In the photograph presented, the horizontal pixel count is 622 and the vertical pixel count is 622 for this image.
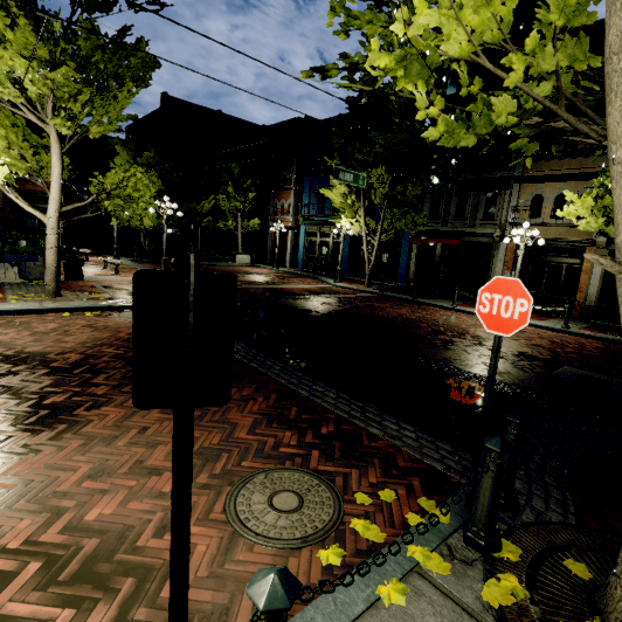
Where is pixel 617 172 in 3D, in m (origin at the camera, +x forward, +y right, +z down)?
(2.02, 1.71, -0.77)

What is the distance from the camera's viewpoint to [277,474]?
3.73 metres

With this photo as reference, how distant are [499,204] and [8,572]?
2114 centimetres

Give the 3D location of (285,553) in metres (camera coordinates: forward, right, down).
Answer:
(2.80, -0.18, 1.81)

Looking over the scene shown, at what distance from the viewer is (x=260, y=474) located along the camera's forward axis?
371cm

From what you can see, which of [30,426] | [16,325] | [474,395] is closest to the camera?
[30,426]

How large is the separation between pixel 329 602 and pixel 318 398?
11.2 ft

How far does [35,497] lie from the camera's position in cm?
321

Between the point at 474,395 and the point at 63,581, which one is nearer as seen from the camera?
the point at 63,581

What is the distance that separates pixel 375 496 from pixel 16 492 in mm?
3113

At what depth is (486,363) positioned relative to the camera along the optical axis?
8.29 meters

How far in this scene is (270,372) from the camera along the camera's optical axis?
658cm

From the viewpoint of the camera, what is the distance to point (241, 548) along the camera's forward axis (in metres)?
2.82

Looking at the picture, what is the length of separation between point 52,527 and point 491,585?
10.5 feet

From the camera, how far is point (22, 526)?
289cm

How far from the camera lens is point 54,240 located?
33.9 ft

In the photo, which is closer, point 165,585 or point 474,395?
point 165,585

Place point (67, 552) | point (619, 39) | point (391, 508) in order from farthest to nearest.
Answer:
1. point (391, 508)
2. point (67, 552)
3. point (619, 39)

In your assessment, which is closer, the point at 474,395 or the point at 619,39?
the point at 619,39

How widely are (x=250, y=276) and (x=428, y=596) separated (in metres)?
21.2

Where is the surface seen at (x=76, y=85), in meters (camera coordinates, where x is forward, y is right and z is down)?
(8.20, -5.01, -4.83)

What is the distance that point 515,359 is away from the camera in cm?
879

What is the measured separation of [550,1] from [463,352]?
318 inches
